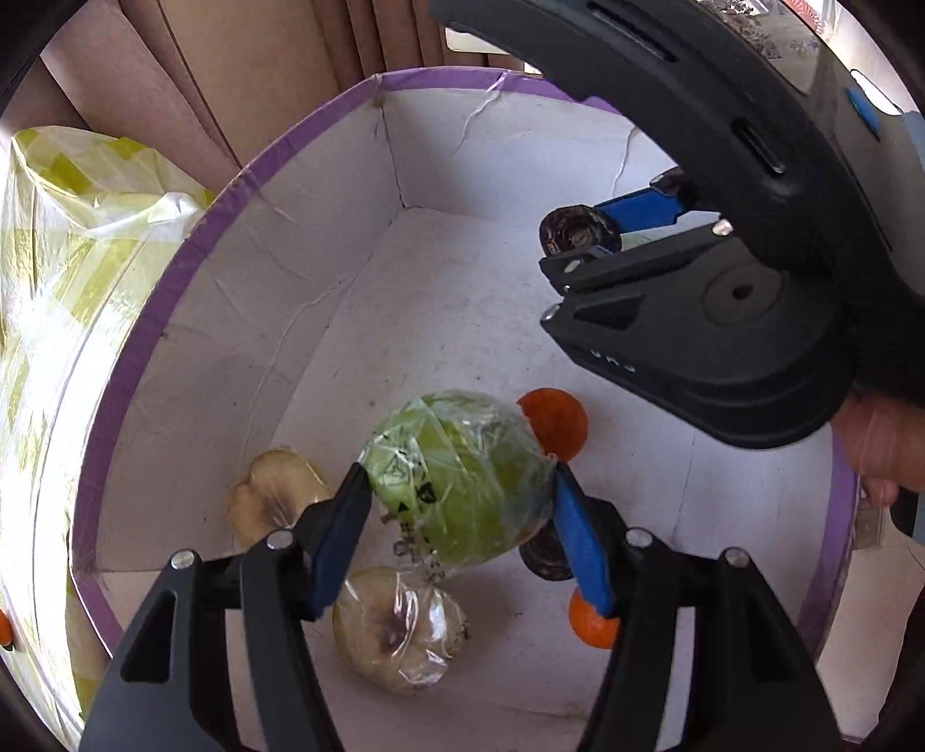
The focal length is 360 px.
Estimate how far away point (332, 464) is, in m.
0.184
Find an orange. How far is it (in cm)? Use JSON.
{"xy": [557, 416], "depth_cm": 15.1}
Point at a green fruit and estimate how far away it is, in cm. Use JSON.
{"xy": [457, 465], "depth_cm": 9.1}
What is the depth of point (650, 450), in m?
0.173
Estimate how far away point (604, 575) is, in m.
0.064
